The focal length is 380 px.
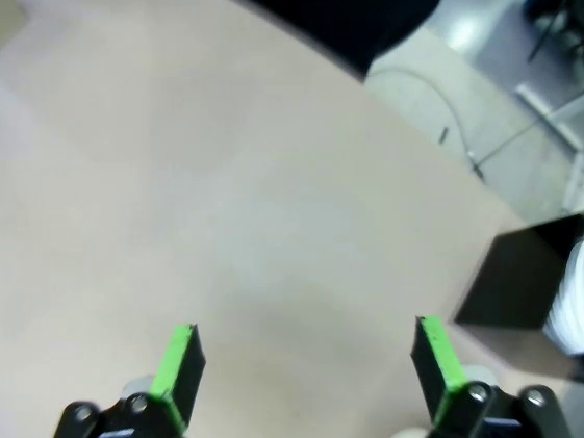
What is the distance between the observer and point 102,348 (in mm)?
310

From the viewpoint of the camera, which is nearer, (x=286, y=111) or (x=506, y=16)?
(x=286, y=111)

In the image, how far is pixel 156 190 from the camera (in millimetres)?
342

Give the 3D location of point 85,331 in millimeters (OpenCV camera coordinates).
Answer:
(-195, 104, 310)

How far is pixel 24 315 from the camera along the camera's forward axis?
0.30 meters

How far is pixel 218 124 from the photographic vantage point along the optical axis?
362 mm

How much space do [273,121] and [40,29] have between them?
1.058ft

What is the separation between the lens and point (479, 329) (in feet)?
1.05

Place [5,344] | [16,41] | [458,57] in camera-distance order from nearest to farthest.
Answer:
[5,344]
[16,41]
[458,57]

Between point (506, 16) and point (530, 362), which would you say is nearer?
point (530, 362)

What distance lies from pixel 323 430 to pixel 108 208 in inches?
11.65

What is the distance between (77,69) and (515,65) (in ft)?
6.59

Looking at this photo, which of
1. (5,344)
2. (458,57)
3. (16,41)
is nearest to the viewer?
(5,344)

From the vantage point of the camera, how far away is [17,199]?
31.8 cm

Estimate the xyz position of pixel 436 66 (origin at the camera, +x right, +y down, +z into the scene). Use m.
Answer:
(0.641, -0.690, 1.521)

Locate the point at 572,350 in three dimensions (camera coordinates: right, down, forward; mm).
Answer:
(225, 103, 232)

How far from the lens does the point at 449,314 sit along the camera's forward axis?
36.5 cm

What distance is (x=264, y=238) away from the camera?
35.0 centimetres

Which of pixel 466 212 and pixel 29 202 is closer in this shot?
pixel 29 202

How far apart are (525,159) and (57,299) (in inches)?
71.87

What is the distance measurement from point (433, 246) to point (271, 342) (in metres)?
0.19

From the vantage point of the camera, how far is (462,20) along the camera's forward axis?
5.319 ft

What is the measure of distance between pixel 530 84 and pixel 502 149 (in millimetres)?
507
